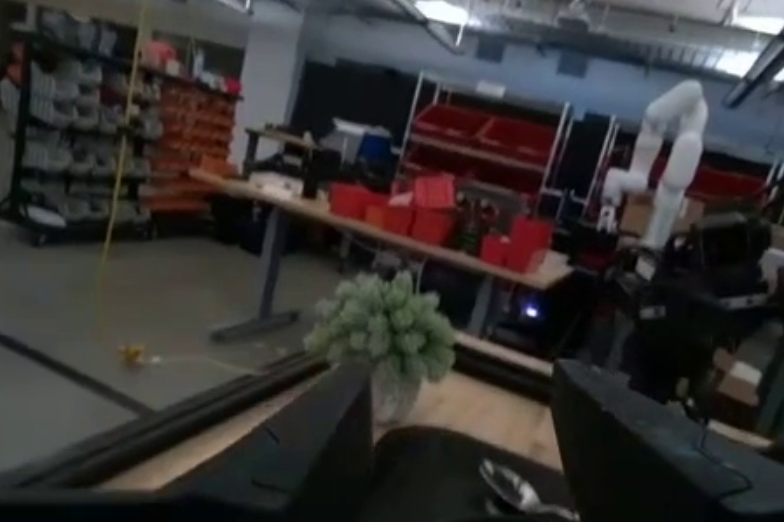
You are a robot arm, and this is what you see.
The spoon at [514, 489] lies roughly 41.9 cm from the fingertips.
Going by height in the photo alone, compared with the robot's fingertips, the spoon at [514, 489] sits lower.
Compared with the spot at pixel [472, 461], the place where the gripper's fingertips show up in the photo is higher.
